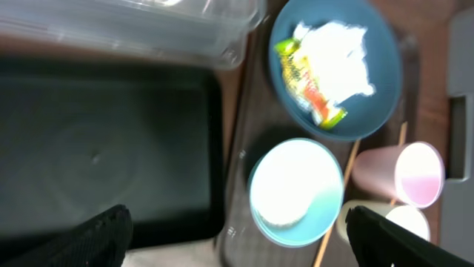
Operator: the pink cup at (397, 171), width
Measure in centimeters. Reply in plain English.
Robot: To grasp the pink cup at (397, 171), the gripper must open about 6.9 centimeters.
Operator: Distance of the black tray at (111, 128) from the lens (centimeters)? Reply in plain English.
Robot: The black tray at (111, 128) lies at roughly 26.2 centimeters from the camera.
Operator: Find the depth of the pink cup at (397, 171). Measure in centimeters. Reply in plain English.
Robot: The camera sees the pink cup at (397, 171) at a depth of 27.5 centimeters.
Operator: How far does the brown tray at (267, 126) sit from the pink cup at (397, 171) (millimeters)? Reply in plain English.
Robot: The distance separating the pink cup at (397, 171) and the brown tray at (267, 126) is roughly 161 millimeters.
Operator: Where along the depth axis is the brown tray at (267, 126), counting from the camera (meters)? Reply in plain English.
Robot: The z-distance from the camera to the brown tray at (267, 126) is 0.321 meters.
